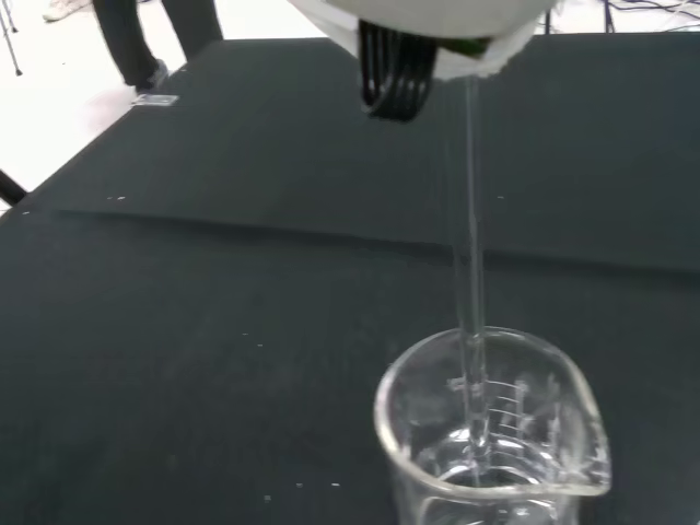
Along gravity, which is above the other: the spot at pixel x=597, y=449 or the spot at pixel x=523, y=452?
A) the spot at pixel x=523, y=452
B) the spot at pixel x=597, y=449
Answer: B
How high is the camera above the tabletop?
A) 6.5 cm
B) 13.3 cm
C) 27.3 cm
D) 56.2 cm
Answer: C
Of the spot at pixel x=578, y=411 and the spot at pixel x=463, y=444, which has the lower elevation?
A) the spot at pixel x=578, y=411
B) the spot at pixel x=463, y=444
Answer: B
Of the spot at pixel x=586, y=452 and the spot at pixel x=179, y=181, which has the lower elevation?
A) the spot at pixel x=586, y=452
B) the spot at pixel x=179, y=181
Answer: B
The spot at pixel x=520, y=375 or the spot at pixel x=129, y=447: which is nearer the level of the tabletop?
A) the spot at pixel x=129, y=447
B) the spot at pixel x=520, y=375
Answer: A
